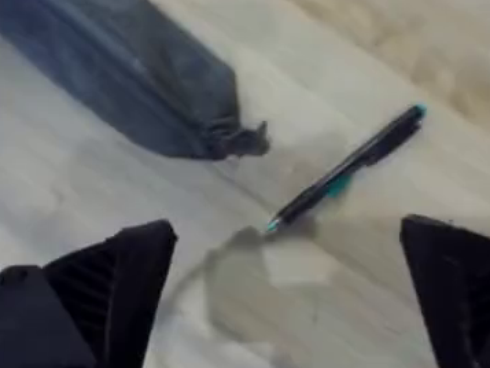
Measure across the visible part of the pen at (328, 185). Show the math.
True size ≈ 14.0 cm
Edges: (269, 232), (425, 110)
Size in pixels = √((425 − 269)² + (232 − 110)²) = 198 px
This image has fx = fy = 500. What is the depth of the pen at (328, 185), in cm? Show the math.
Distance = focal length × true size / size in pixels = 500 × 14.0 / 198 = 35.4 cm
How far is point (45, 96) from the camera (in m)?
0.364
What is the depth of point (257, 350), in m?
0.356
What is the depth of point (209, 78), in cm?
32.9
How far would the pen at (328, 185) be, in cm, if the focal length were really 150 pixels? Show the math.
Distance = focal length × true size / size in pixels = 150 × 14.0 / 198 = 10.6 cm
